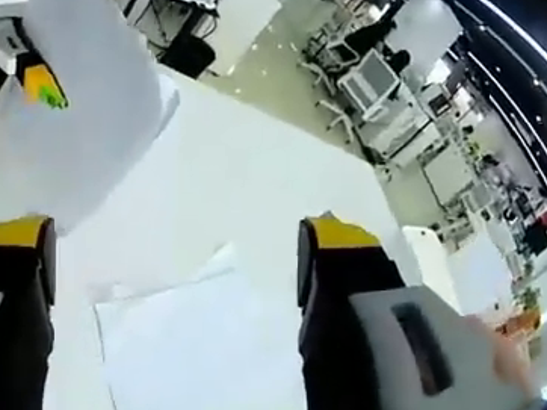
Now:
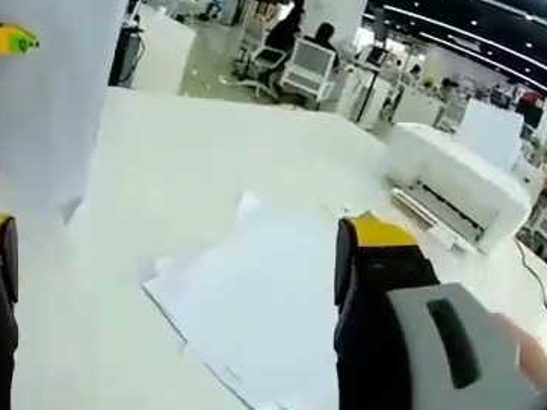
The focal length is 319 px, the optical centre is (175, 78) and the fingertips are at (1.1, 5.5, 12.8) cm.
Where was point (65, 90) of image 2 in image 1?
[90, 135]
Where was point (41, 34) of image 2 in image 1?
[70, 97]
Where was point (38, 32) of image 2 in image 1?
[66, 89]
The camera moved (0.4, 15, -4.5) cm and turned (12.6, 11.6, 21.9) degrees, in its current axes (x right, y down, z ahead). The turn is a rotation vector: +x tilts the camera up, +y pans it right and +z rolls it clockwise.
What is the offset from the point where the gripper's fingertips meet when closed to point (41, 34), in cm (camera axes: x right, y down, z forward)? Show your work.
Same point in image 1: (70, 97)
Lens distortion: small
Without the rotation = (70, 97) rotated by (-12.6, -11.6, -21.9) degrees = (17, 231)
Parallax in y = 231 - 34 = 197 px
Pixels from centre = 231 - 78 = 153 px
Depth = (focal length × move down - pixels from centre × move ahead) / parallax = (319 × 15 - 153 × (-4.5)) / 197 = (4785 - (-688.5)) / 197 = 5473.5 / 197 = 27.8 cm
Right of the camera ≈ -12.6 cm
Down from the camera ≈ -4.2 cm
Offset = (right, down, depth) - fingertips = (-12.6, -4.2, 27.8) - (1.1, 5.5, 12.8) = (-13.7, -9.7, 15.0) cm
Between the fingers? no
